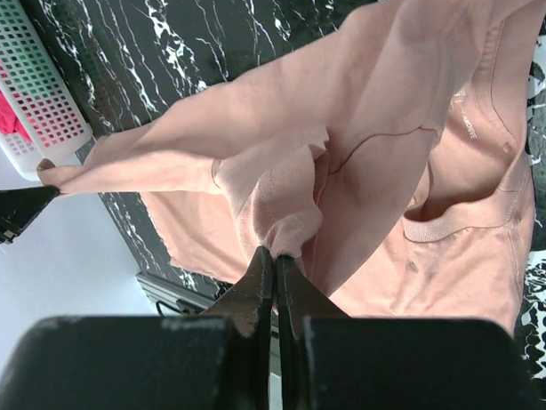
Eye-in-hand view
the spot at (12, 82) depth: 543 millimeters
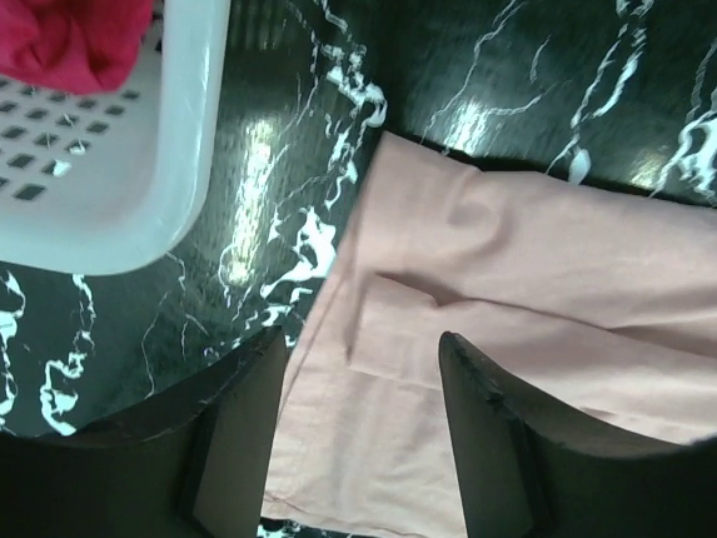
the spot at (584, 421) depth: 82 millimeters
